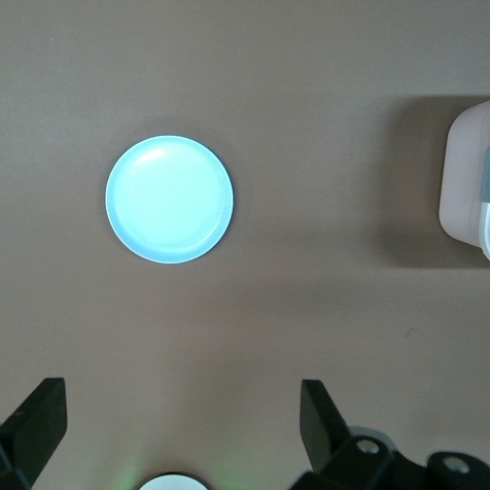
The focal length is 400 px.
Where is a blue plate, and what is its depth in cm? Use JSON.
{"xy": [169, 187], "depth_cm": 59.3}
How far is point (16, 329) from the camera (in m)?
0.633
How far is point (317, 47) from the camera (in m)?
0.562
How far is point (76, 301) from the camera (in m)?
0.626
